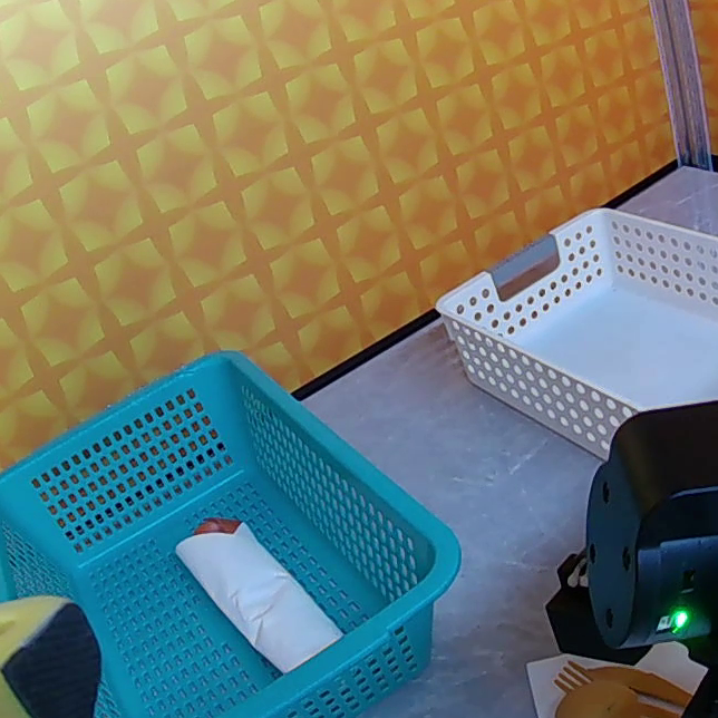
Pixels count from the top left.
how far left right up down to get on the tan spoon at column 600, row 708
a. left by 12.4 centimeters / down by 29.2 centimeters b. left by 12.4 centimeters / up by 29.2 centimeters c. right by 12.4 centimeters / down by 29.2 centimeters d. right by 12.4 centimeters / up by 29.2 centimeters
c. right by 12.4 centimeters / down by 29.2 centimeters
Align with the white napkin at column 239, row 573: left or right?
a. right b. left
b. left
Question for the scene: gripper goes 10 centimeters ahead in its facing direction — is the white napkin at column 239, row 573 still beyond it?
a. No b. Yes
b. Yes
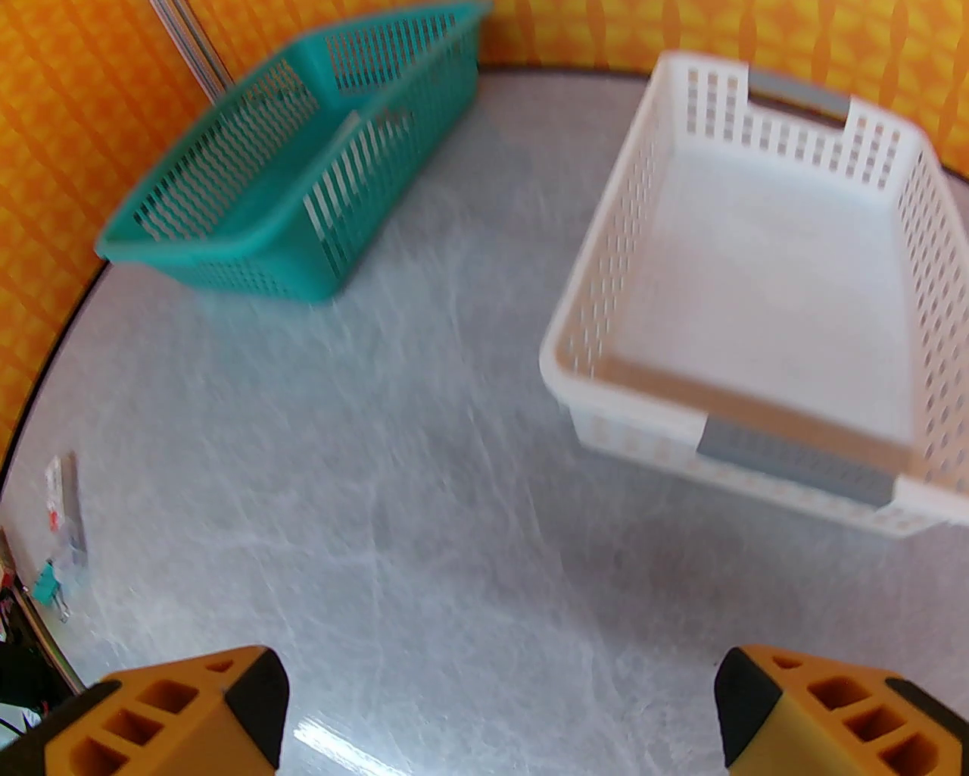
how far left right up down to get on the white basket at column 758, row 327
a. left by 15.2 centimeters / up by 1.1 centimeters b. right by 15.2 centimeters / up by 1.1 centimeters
b. right by 15.2 centimeters / up by 1.1 centimeters
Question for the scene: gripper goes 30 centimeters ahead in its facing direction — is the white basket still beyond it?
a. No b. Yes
a. No
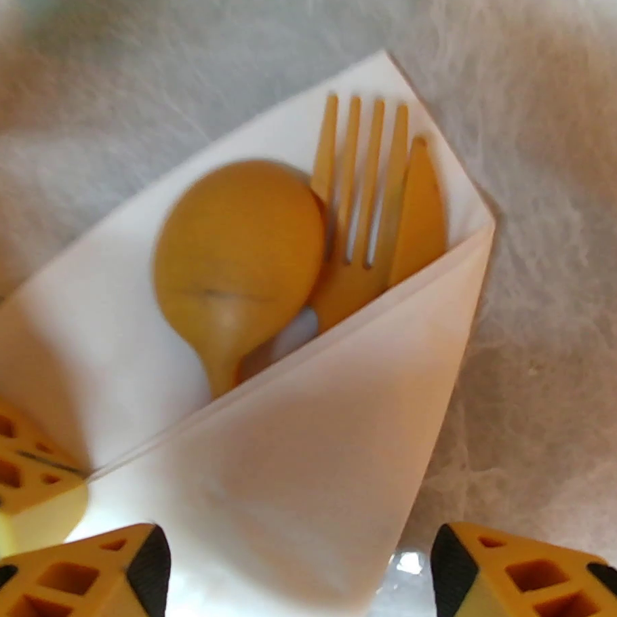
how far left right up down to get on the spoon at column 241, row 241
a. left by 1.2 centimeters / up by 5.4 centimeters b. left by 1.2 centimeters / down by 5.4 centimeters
a. left by 1.2 centimeters / up by 5.4 centimeters
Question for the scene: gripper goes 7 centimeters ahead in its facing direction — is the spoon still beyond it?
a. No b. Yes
a. No
